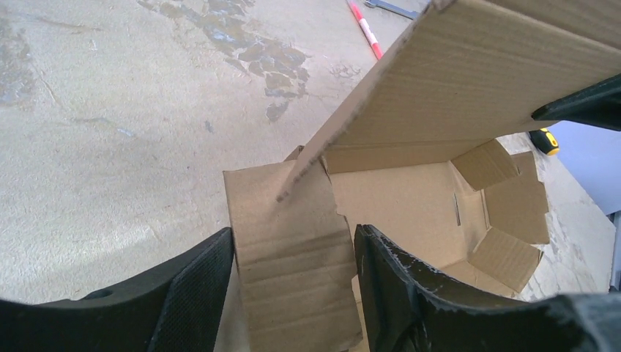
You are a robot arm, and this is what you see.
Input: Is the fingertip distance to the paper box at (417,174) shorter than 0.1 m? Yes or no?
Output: no
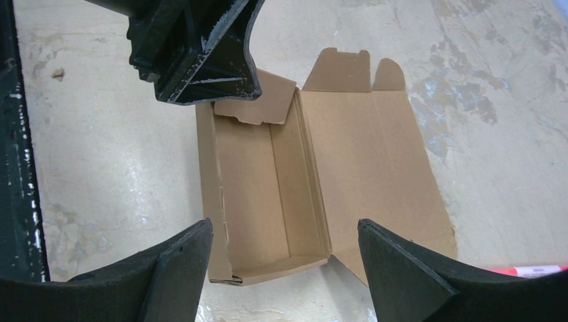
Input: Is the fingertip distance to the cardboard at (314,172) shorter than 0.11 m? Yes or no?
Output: no
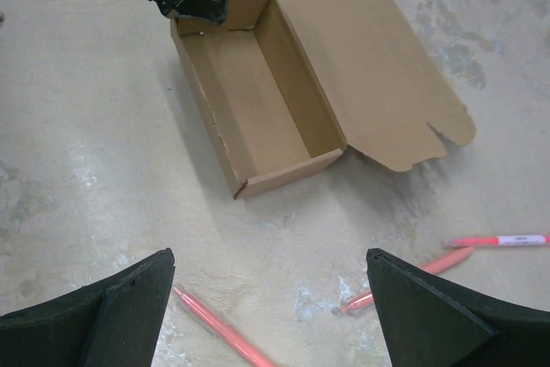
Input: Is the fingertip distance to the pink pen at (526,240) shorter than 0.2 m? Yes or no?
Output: no
